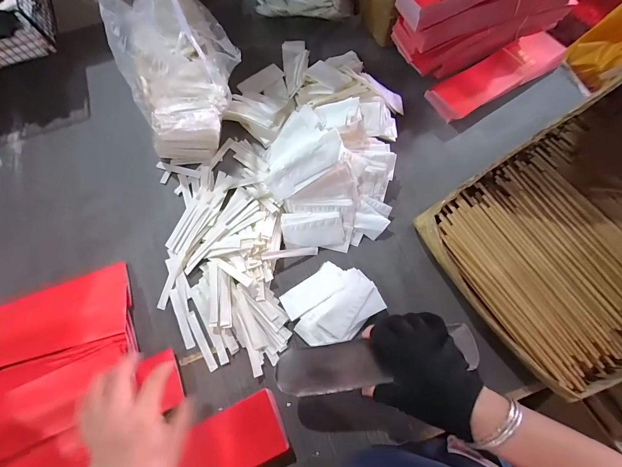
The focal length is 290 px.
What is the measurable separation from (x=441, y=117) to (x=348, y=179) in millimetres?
253

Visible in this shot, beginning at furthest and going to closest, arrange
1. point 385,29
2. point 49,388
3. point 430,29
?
1. point 385,29
2. point 430,29
3. point 49,388

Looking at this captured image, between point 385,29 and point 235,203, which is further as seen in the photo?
point 385,29

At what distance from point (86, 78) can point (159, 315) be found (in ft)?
1.738

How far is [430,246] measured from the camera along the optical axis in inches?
17.59

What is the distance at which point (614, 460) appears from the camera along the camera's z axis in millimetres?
260

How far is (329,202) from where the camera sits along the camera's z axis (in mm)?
470

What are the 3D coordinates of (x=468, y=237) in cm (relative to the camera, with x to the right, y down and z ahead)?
(22.9, 0.5, 42.5)

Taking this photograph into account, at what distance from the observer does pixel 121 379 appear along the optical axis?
0.311 m

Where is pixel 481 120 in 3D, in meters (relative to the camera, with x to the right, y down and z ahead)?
(0.328, -0.218, 0.564)

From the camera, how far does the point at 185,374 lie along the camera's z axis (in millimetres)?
425

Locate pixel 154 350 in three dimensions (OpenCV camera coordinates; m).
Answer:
(-0.233, 0.174, 0.436)

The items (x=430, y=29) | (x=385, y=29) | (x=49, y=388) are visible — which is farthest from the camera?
(x=385, y=29)

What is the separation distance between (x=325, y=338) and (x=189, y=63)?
1.605ft

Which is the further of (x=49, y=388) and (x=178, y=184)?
(x=178, y=184)

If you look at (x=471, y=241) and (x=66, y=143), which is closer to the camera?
(x=471, y=241)

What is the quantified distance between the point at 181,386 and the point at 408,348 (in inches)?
12.40

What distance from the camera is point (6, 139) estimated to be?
22.20 inches

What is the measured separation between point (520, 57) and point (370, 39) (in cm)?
29.3

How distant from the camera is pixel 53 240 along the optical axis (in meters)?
0.489

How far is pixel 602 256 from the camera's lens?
413 millimetres

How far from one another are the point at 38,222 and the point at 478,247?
715 mm

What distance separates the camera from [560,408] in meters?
0.687
